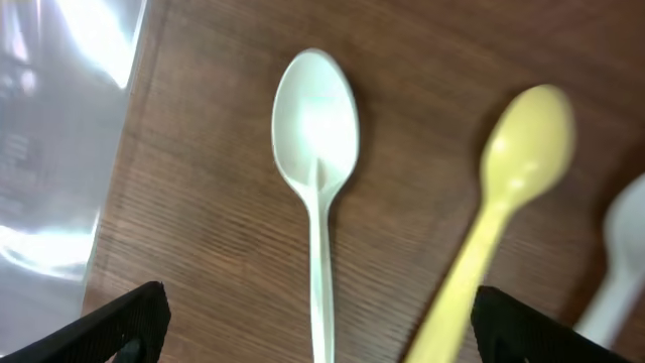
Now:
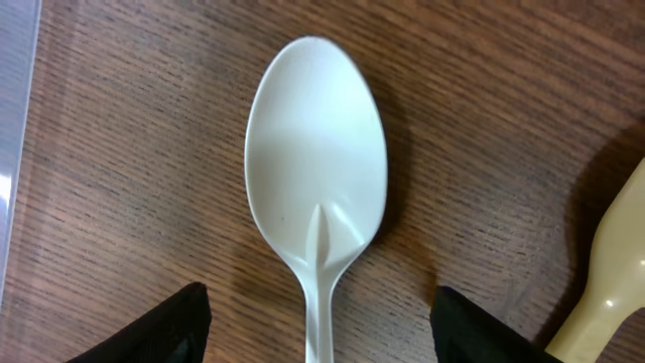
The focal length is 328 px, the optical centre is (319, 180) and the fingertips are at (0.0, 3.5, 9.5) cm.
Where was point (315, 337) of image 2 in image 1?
[317, 243]
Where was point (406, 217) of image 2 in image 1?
[372, 160]
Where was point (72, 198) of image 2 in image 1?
[150, 160]
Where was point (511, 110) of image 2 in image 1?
[427, 92]
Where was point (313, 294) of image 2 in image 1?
[315, 210]
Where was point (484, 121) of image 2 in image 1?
[412, 99]
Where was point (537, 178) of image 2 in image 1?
[448, 135]
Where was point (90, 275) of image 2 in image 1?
[159, 215]
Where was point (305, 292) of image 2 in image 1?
[310, 210]
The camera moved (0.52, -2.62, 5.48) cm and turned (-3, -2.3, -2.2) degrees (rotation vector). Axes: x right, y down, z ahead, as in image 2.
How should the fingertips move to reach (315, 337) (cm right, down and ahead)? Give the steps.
Match in image 1: (317, 243)
Lens distortion: small
With the camera's turn undone = (317, 243) rotated by (3, 2.3, 2.2) degrees = (328, 226)
Parallax in y = 226 - 337 = -111 px
Pixels from centre = 226 - 180 = 46 px
Depth = (focal length * move down - pixels from centre * move ahead) / parallax = (328 * (-2.62) - 46 * 5.48) / (-111) = (-859.36 - 252.08) / (-111) = -1111.44 / (-111) = 10.0 cm
Right of the camera = (x - centre x) * depth / focal length = (315 - 319) * 10.0 / 328 = -0.1 cm
Down from the camera = (y - centre y) * depth / focal length = (337 - 180) * 10.0 / 328 = 4.8 cm
From the fingertips = (right, down, depth) - fingertips = (-0.1, 4.8, 10.0) - (0.0, 3.5, 9.5) = (-0.1, 1.3, 0.5) cm
If I closed now, would that point be between the fingertips? maybe
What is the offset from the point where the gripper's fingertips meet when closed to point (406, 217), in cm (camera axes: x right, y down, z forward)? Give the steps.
Match in image 1: (372, 160)
Lens distortion: small
With the camera's turn undone = (372, 160) rotated by (3, 2.3, 2.2) degrees = (387, 145)
Parallax in y = 145 - 217 = -72 px
Pixels from centre = 145 - 180 = -35 px
Depth = (focal length * move down - pixels from centre * move ahead) / parallax = (328 * (-2.62) - (-35) * 5.48) / (-72) = (-859.36 - (-191.8)) / (-72) = -667.56 / (-72) = 9.3 cm
Right of the camera = (x - centre x) * depth / focal length = (406 - 319) * 9.3 / 328 = 2.5 cm
Down from the camera = (y - centre y) * depth / focal length = (217 - 180) * 9.3 / 328 = 1.0 cm
From the fingertips = (right, down, depth) - fingertips = (2.5, 1.0, 9.3) - (0.0, 3.5, 9.5) = (2.5, -2.5, -0.2) cm
If I closed now, would that point be between the fingertips? no
